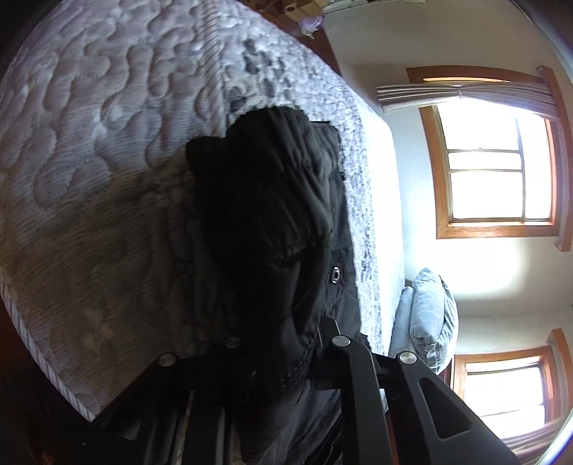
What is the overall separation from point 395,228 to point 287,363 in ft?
4.248

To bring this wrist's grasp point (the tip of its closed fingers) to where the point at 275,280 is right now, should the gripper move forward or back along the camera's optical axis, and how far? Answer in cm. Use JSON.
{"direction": "back", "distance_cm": 4.8}

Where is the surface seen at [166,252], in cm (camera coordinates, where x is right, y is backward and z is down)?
(-6.8, -11.2, 0.5)

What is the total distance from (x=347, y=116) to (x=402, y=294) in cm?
133.4

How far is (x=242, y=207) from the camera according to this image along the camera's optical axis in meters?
0.084

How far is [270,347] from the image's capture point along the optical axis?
0.255 feet

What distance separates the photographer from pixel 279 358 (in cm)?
7.6

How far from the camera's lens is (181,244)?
0.121 m

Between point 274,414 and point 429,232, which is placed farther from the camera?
point 429,232

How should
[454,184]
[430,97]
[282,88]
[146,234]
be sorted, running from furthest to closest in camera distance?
[454,184] → [430,97] → [282,88] → [146,234]

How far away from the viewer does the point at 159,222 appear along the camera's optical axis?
108 millimetres

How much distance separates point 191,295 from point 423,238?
2.306 meters

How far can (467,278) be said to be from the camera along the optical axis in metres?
1.807

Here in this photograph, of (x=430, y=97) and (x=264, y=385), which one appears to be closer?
(x=264, y=385)

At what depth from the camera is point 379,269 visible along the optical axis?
781 mm

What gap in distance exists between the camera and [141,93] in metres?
0.086

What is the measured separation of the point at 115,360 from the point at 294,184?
0.417 feet

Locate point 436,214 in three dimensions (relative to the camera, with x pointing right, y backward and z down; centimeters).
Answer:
(145.7, -176.9, -28.9)

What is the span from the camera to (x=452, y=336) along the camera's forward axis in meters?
1.046

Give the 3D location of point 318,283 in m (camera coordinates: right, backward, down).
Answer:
(0.014, -0.090, 0.017)

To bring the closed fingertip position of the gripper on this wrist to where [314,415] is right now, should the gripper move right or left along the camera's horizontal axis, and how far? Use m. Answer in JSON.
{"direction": "right", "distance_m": 0.033}

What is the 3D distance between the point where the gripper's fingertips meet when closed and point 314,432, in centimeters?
20.9

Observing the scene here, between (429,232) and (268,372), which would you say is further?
(429,232)

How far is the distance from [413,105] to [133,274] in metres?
2.099

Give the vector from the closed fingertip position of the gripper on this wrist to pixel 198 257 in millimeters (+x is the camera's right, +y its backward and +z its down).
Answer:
(-55, 0, -26)

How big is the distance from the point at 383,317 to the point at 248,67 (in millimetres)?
994

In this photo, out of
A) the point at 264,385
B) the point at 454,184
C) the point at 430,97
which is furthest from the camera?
the point at 454,184
